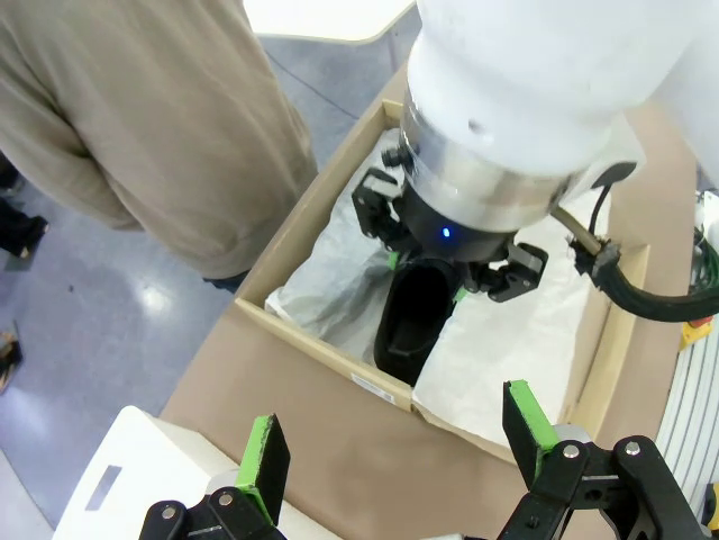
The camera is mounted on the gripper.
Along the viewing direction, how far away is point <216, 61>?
About 49.2 centimeters.
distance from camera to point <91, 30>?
About 32.7 centimeters.
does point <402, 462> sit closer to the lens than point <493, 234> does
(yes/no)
No.
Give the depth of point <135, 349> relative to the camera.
About 164.8 centimeters.
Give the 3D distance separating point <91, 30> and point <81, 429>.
About 186.4 centimeters.
